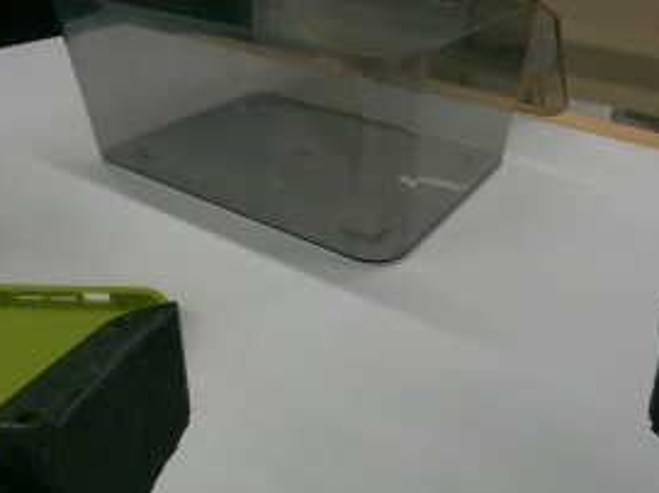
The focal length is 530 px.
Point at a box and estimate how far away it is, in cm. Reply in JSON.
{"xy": [312, 110], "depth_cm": 22.3}
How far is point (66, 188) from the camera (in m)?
0.307
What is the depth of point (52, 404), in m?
0.061
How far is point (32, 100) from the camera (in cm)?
41.7
